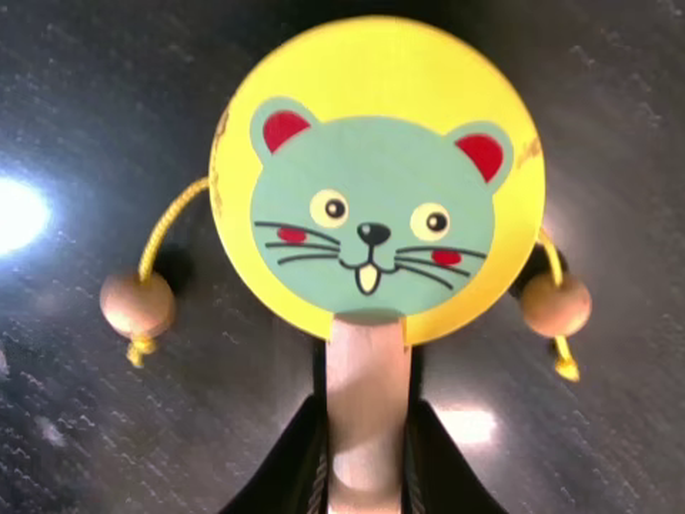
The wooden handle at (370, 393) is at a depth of 80 millimeters.
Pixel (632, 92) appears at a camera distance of 73 millimeters.
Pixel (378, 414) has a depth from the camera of 81 millimeters.
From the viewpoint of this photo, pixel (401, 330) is 80 millimeters away.
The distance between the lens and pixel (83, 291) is 97 millimeters.
